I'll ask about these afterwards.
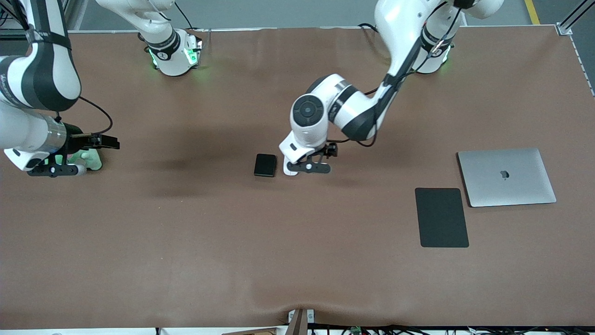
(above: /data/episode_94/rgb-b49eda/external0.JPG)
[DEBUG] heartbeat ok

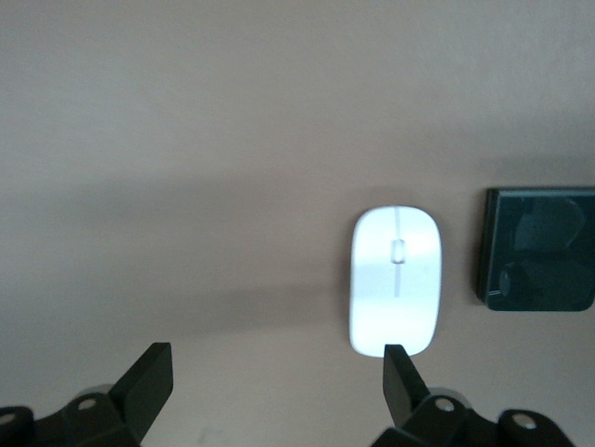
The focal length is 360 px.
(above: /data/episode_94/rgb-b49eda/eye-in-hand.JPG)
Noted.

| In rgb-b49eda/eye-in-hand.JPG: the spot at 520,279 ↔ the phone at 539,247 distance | 24 mm. |
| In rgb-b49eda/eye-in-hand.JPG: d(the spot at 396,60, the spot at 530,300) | 182 mm. |
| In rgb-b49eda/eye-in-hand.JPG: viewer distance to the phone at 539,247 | 234 mm. |
